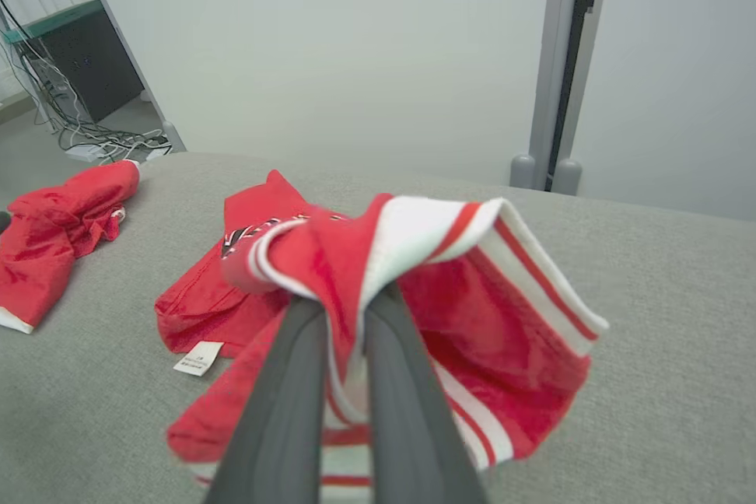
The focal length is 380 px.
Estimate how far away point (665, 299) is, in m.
0.274
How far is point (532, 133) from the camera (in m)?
0.630
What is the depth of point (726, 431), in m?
0.202
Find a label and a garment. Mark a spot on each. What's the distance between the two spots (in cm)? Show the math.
Label: pixel (195, 362), depth ≈ 29.1 cm
Garment: pixel (68, 215), depth ≈ 43.2 cm
Offset across the image ≈ 23.7 cm
Depth offset = 43.2 - 29.1 = 14.1 cm
Straight-line distance = √(offset across the image² + depth offset²) = √(23.7² + 14.1²) = 27.6 cm
